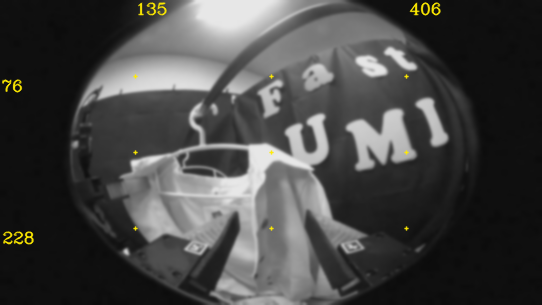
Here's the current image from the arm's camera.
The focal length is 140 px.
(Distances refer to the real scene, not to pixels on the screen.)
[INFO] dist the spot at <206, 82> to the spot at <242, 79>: 708 mm
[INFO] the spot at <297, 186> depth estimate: 181 mm
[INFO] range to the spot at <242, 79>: 2205 mm
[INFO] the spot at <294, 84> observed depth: 870 mm
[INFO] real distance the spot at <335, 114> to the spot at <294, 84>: 426 mm
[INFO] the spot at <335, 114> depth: 681 mm
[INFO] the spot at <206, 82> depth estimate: 1871 mm
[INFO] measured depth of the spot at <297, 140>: 842 mm
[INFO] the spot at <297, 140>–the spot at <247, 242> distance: 733 mm
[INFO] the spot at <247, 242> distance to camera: 207 mm
